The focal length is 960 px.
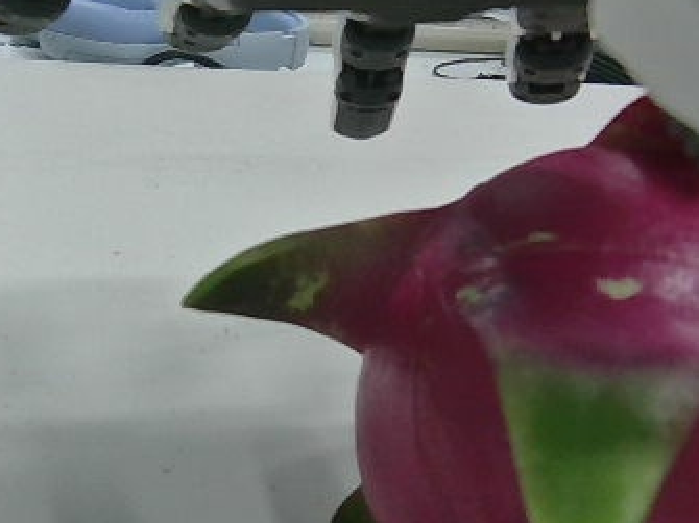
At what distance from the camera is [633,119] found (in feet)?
0.526

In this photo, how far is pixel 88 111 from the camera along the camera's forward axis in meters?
0.473

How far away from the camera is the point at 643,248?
0.456ft

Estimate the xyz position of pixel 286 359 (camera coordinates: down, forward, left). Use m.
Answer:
(0.030, 0.292, 0.019)

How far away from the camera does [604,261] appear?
0.138 metres

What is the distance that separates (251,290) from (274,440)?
0.085m

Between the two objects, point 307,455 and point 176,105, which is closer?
point 307,455

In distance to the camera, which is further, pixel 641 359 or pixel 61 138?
pixel 61 138

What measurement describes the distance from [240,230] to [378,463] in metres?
0.227

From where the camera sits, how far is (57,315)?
0.297m

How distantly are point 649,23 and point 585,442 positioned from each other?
0.053 metres

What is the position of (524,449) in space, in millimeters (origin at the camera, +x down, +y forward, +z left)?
(23, 120, -21)

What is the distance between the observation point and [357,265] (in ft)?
0.606

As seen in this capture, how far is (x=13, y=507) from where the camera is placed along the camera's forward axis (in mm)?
219

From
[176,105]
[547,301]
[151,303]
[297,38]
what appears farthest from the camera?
[297,38]

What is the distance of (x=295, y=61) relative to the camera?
645 mm

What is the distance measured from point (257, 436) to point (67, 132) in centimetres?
24.3

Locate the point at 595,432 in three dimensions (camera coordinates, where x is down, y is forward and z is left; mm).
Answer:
(20, 117, -29)

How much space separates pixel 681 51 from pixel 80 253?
0.925 ft

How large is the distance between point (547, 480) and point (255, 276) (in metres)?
0.079

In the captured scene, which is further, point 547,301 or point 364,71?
point 364,71

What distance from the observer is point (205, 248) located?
353mm

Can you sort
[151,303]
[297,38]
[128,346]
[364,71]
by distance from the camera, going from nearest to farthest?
[364,71] → [128,346] → [151,303] → [297,38]
